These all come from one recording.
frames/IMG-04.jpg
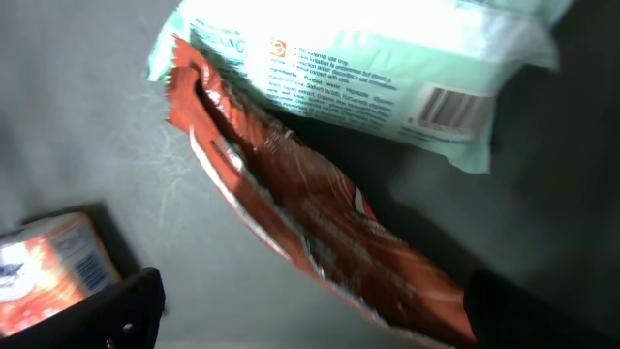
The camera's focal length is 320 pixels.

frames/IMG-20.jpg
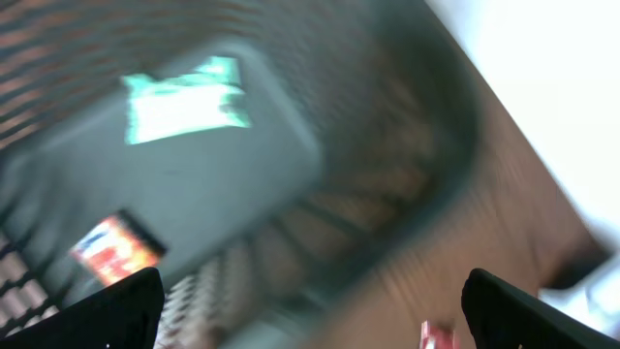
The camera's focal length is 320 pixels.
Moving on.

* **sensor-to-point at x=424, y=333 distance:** 471 millimeters.
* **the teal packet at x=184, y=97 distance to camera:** 380 millimeters.
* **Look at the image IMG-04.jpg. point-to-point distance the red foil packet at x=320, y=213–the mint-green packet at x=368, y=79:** 49 millimeters.
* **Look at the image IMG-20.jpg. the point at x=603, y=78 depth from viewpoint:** 374 millimeters.
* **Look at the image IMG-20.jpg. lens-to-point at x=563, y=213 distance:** 528 millimeters.
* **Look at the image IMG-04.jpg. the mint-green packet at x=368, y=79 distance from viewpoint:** 91 millimeters.
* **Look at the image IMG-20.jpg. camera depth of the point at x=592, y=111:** 408 millimeters.
